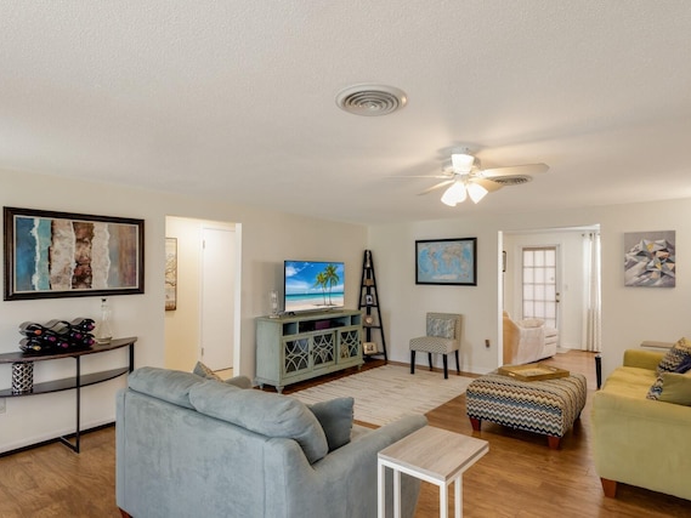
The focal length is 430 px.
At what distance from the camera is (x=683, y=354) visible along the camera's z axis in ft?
11.5

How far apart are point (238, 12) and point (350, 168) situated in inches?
75.6

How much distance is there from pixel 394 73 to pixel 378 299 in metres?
5.53

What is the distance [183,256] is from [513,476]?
4559 millimetres

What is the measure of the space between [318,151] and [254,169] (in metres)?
0.74

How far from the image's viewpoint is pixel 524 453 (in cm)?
332

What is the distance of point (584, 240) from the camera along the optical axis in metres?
7.55

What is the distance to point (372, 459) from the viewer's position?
6.48 ft

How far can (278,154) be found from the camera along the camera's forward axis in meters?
2.87

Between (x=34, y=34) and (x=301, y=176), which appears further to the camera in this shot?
(x=301, y=176)

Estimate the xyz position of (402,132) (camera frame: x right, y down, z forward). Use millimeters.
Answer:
(319, -702, 2368)

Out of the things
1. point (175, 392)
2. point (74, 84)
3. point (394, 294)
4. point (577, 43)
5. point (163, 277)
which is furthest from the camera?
point (394, 294)

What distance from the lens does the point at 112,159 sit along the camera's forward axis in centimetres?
305

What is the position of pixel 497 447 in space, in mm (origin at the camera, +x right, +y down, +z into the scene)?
(1239, 1532, 3438)

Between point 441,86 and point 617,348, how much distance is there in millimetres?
4373

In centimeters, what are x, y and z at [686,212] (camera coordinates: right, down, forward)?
(359, -49, 436)

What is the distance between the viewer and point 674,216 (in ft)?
14.5

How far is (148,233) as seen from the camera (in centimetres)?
420

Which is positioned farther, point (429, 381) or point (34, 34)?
point (429, 381)

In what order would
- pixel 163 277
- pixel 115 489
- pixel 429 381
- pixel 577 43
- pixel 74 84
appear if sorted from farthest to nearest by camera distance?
pixel 429 381 → pixel 163 277 → pixel 115 489 → pixel 74 84 → pixel 577 43

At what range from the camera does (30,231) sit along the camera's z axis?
3.46 meters

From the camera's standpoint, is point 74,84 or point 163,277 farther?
point 163,277

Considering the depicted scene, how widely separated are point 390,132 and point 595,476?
2739mm
